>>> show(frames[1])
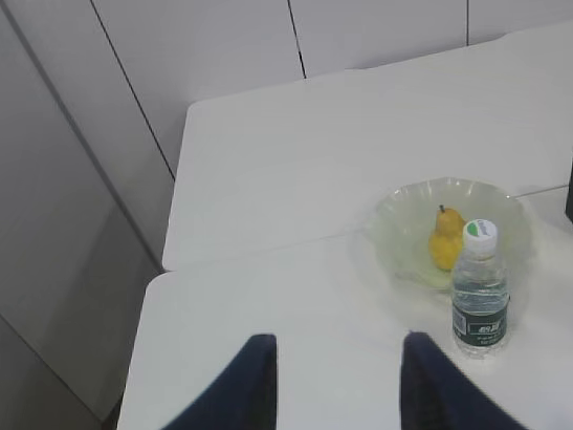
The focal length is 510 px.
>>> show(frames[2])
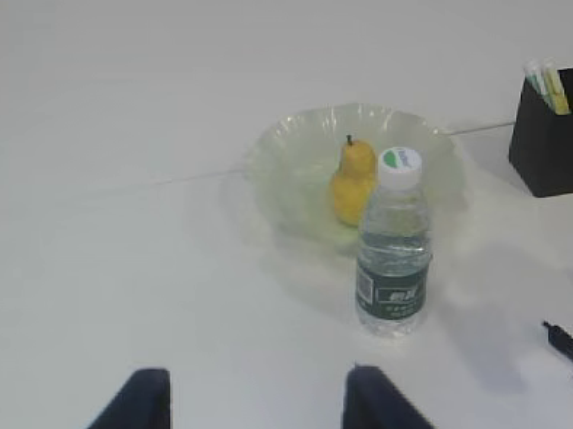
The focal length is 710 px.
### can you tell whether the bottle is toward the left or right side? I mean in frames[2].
Right.

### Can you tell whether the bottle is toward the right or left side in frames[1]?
Right.

